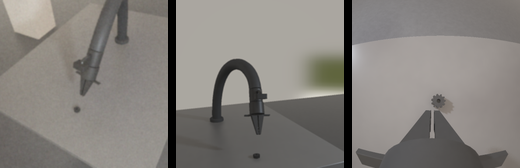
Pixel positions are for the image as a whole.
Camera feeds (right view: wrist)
**From the tips of the fingers, how far is it to the gear? Answer in millimetres.**
89mm

